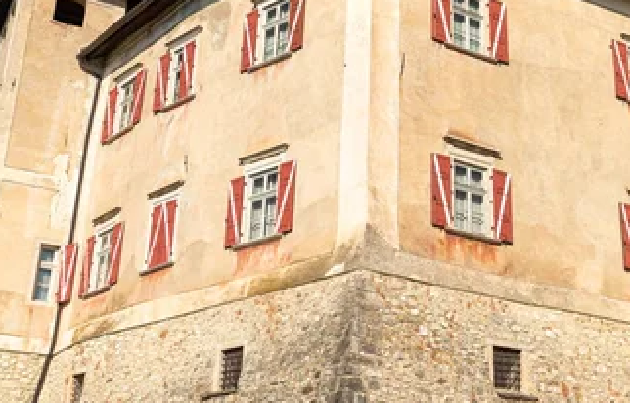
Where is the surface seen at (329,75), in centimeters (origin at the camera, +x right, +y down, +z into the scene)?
(26, -222, 1674)

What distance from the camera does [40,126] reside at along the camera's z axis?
79.3 ft

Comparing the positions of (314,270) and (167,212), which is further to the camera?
(167,212)

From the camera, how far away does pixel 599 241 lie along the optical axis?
1754 cm

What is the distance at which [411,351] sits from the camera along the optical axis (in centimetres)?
1476

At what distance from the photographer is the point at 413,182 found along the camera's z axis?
1586 cm

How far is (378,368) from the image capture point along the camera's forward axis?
47.0ft

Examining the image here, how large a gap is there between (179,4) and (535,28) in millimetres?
8000

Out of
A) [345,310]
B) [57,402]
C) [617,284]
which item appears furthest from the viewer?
[57,402]

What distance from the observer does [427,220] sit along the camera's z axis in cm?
1579

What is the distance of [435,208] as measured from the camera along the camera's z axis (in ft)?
52.2

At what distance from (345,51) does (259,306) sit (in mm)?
4613

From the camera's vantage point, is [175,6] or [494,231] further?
[175,6]

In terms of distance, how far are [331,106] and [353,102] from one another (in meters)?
0.53

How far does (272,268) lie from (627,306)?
21.9ft

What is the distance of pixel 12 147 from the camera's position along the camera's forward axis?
936 inches

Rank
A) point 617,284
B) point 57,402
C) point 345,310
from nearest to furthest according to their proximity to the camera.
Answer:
point 345,310, point 617,284, point 57,402

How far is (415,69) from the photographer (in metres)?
16.6

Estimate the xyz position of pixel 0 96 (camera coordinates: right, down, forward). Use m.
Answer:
(-7.79, -2.62, 24.64)

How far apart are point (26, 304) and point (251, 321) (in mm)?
8313

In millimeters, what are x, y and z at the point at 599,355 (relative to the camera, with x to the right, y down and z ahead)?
(5078, 2750, 16662)

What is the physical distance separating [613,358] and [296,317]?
589cm

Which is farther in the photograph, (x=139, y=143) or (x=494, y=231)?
(x=139, y=143)
